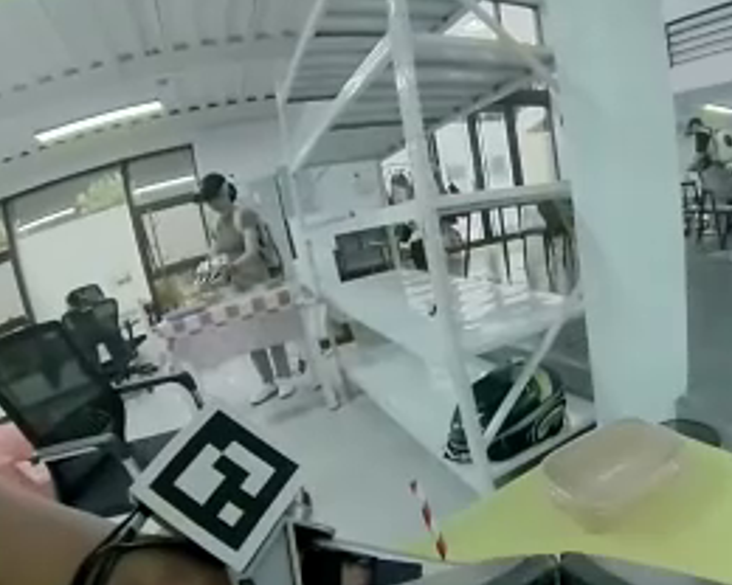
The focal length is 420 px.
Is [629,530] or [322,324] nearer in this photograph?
[629,530]

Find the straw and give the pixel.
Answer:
(432, 524)

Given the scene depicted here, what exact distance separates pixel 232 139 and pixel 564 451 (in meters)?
6.196

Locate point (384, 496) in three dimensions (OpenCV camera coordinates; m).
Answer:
(0.032, 0.836, 1.706)

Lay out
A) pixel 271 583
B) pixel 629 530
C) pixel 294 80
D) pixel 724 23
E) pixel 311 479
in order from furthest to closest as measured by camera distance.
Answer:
1. pixel 724 23
2. pixel 294 80
3. pixel 311 479
4. pixel 629 530
5. pixel 271 583

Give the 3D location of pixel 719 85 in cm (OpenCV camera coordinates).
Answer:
(490.9, -345.6, 467.4)

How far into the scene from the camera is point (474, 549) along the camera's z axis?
0.409 meters

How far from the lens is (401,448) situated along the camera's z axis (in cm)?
205.5

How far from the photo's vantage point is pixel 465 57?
1.214 meters

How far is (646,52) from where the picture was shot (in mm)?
923

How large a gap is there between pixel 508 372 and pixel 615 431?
999 millimetres

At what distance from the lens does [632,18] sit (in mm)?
905

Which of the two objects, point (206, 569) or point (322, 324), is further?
point (322, 324)

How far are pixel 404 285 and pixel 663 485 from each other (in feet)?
7.114

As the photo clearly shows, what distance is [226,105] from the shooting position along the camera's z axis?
5803 mm

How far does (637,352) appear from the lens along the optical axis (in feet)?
3.455

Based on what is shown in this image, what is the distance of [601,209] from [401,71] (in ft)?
2.066

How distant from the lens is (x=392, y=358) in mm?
2854
